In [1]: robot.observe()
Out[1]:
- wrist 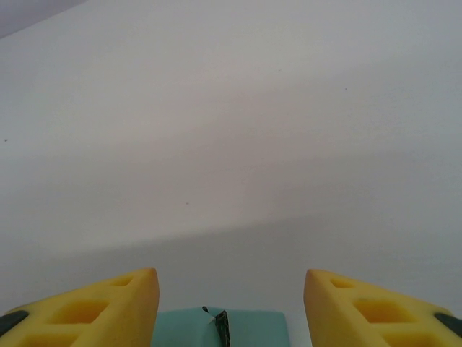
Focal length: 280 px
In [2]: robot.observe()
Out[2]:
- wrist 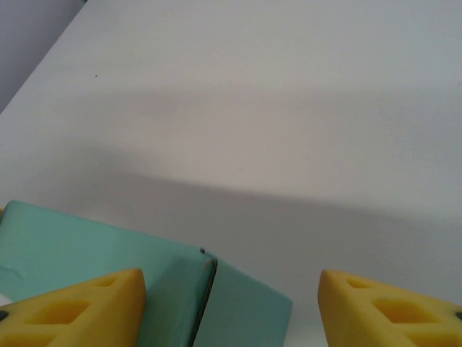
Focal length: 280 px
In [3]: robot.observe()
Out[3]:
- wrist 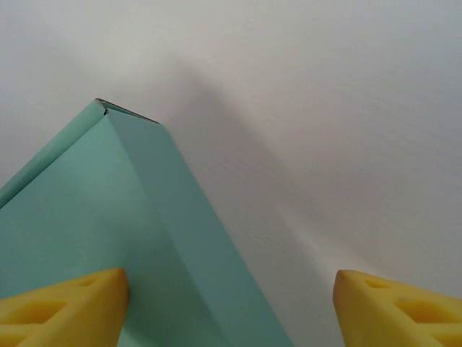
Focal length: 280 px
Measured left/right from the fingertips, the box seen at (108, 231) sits 4 centimetres left.
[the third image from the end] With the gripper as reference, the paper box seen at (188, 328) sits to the left.
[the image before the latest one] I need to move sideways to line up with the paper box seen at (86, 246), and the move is 6 centimetres left.
